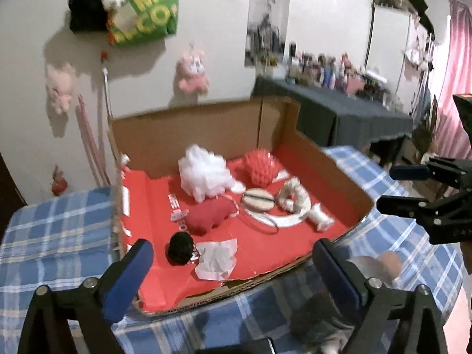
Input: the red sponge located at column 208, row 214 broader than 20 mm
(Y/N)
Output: Y
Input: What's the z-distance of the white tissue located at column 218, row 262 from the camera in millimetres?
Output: 244 mm
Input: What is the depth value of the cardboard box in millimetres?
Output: 387 mm
